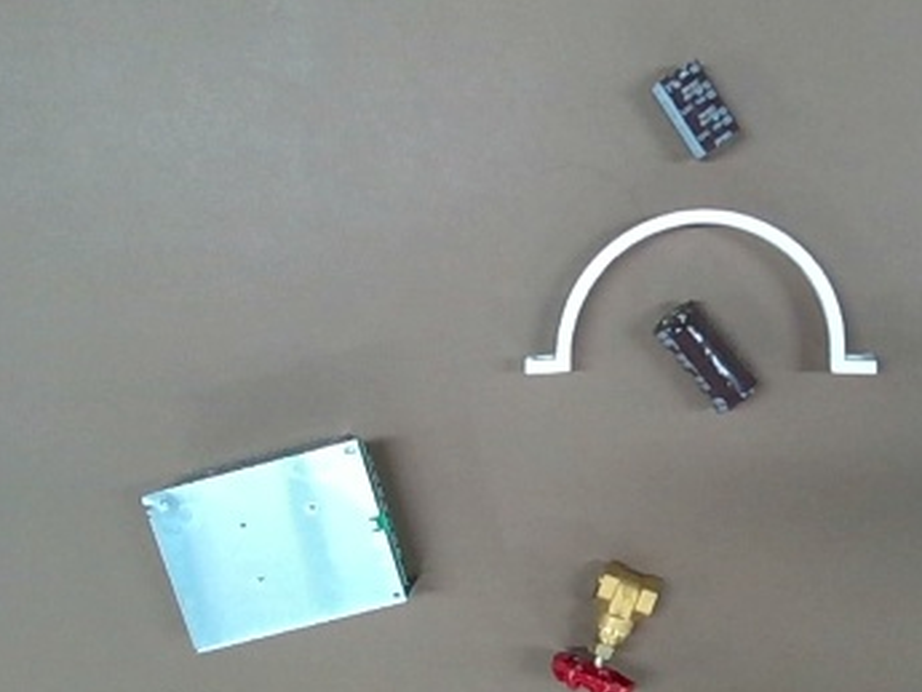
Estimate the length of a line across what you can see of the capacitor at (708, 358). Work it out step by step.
Real span ≈ 6.6 cm
Opposite edges: (667, 310), (744, 399)
Span in pixels = √((744 − 667)² + (399 − 310)²) = 118 px
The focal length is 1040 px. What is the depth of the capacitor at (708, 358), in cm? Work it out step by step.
Depth = focal length × real span ÷ span in pixels = 1040 × 6.6 ÷ 118 = 58.2 cm
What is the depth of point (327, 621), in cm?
63.4
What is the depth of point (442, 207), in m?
0.594
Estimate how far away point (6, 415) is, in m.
0.617
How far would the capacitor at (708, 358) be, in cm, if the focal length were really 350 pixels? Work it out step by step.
Depth = focal length × real span ÷ span in pixels = 350 × 6.6 ÷ 118 = 19.6 cm
